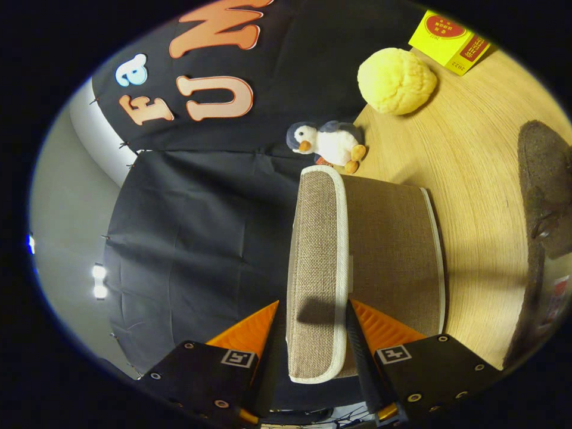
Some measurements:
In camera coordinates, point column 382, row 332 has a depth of 0.079 m.
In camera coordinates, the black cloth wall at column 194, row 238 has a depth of 0.920 m.
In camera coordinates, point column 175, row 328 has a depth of 0.776 m.
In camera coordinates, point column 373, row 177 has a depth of 0.424 m.
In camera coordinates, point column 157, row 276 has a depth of 0.848 m.
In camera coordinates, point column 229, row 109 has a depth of 0.697 m.
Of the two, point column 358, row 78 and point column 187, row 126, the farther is point column 187, row 126.
